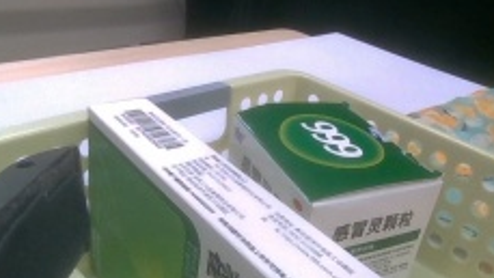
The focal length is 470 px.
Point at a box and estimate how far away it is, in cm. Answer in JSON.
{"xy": [309, 149], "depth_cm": 22.6}
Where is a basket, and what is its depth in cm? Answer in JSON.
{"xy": [471, 261], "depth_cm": 26.1}
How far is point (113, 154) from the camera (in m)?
0.189
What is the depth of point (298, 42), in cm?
67.7
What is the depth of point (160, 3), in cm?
183.2
